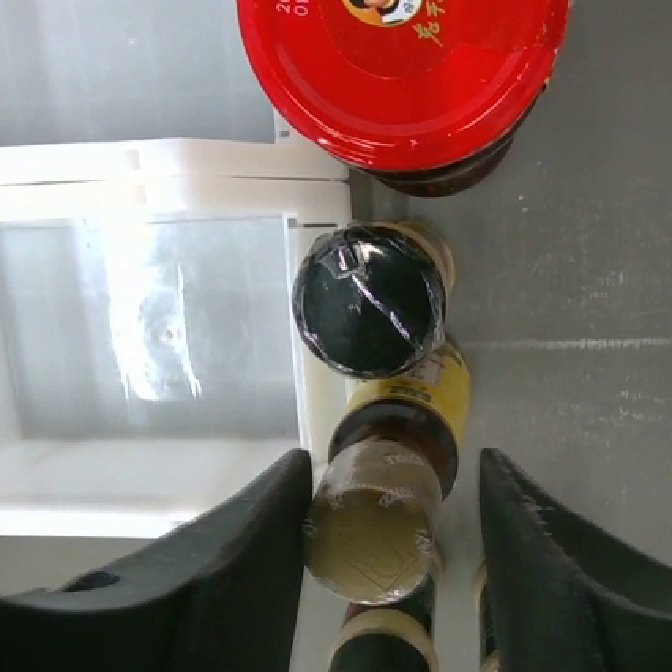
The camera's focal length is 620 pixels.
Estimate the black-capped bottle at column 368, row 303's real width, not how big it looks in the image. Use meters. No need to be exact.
0.04 meters
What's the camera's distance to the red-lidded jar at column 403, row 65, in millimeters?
120 millimeters
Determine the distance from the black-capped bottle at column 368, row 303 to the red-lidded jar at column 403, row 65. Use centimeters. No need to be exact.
6 centimeters
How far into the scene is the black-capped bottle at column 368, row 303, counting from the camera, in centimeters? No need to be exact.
16 centimeters
